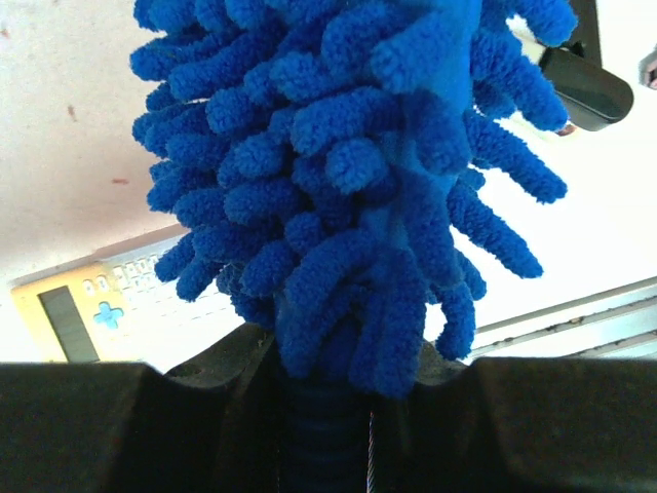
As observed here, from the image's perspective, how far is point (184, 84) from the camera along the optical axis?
0.086m

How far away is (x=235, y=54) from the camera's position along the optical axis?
0.274 ft

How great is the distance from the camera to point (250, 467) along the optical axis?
0.070 metres

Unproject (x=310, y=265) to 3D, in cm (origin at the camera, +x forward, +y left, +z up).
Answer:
(7.7, 0.3, -0.4)

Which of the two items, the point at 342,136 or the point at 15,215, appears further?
the point at 15,215

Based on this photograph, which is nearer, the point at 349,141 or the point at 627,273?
the point at 349,141

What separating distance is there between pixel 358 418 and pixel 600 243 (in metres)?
0.313

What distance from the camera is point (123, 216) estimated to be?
0.290 metres

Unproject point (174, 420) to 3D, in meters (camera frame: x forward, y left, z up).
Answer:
(0.041, 0.016, -0.018)

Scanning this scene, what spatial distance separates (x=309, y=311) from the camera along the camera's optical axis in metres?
0.079

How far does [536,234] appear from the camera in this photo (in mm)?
314

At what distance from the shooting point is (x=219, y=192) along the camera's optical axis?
0.088 metres

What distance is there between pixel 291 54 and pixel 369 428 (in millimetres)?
82

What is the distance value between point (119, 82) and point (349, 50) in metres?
0.266

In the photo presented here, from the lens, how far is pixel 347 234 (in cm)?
7.8

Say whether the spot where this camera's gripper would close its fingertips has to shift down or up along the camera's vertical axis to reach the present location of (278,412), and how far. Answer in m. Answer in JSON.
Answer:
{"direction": "down", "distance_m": 0.023}

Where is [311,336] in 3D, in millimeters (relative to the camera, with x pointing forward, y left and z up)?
(82, 4, -18)

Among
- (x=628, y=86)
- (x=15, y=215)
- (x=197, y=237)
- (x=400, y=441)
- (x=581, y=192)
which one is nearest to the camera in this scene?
(x=400, y=441)

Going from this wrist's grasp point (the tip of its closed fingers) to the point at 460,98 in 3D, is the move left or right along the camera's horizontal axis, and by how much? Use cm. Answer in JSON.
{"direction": "right", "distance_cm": 2.6}

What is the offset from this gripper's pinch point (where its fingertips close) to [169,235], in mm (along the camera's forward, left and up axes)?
(144, 114, 25)

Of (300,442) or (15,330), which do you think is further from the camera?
(15,330)

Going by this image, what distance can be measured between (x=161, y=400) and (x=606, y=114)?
0.292 metres

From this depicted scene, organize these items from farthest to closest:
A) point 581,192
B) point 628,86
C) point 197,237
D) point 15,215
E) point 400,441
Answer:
1. point 581,192
2. point 15,215
3. point 628,86
4. point 197,237
5. point 400,441

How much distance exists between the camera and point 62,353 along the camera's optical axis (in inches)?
11.36

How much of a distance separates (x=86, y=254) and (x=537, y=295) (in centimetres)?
34.7

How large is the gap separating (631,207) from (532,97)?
12.32 inches

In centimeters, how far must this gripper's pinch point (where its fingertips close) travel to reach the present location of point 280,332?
6.0
